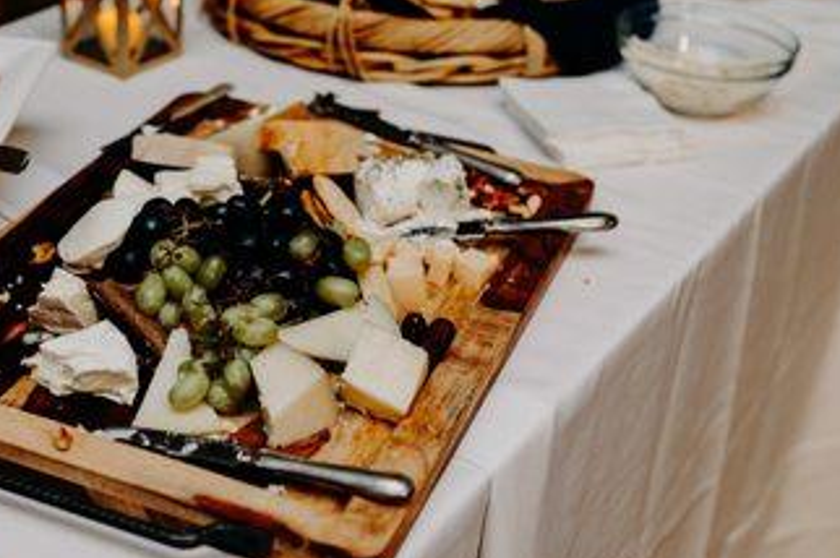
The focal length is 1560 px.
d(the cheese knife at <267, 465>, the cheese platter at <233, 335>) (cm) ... 10.5
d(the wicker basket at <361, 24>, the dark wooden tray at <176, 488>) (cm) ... 66.4
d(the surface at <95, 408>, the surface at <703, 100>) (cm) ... 68.6
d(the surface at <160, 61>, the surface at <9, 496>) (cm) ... 67.3
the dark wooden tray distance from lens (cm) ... 89.0
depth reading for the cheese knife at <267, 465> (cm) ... 89.9
